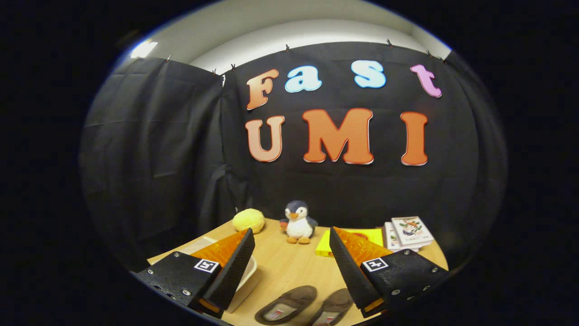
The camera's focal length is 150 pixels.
The vector from the flat yellow book at (325,245) to the wooden table at (289,267) has a length of 167 mm.
Comparing the flat yellow book at (325,245) and the plush penguin at (298,222), the smaller distance from the camera belongs to the flat yellow book.
The distance from the camera to the wooden table at (289,267) is 427 mm.
The distance from the camera to the spot at (276,239) is 621 mm.
The depth gap between the yellow round plush at (249,220) and the farther spot at (235,148) is 407 mm.
From the lens, the spot at (255,184) is about 1073 mm away.
The range from the camera to the spot at (246,180) is 1114 mm.
Of the spot at (281,266) and the spot at (378,141), the one nearer the lens is the spot at (281,266).
